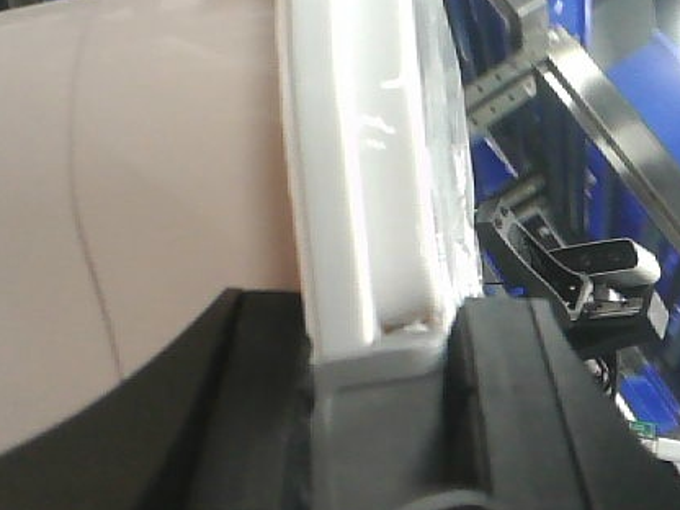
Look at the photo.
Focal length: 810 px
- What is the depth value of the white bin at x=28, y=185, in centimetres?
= 14.4
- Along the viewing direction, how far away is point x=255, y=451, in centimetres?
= 8.3
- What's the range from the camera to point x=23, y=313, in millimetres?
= 149
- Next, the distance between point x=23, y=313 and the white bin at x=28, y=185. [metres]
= 0.023
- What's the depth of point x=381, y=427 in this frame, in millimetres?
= 105
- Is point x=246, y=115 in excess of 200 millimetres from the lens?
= No.
